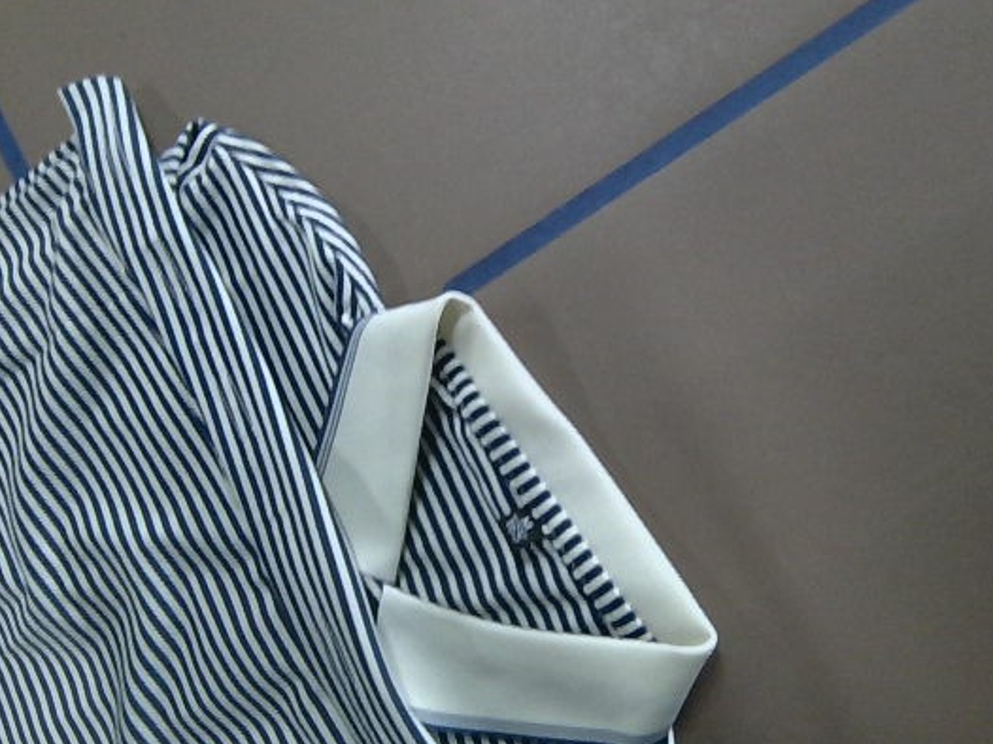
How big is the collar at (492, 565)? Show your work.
True span ≈ 17.3 cm
Opposite edges: (353, 361), (613, 742)
Span in pixels = √((613 − 353)² + (742 − 361)²) = 461 px
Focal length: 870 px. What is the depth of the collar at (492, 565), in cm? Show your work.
Distance from the camera = focal length × true span ÷ span in pixels = 870 × 17.3 ÷ 461 = 32.6 cm
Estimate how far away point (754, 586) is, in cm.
31.5
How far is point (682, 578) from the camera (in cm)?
32.1
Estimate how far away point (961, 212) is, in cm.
30.6
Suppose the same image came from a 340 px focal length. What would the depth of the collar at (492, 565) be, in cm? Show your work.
Distance from the camera = focal length × true span ÷ span in pixels = 340 × 17.3 ÷ 461 = 12.8 cm
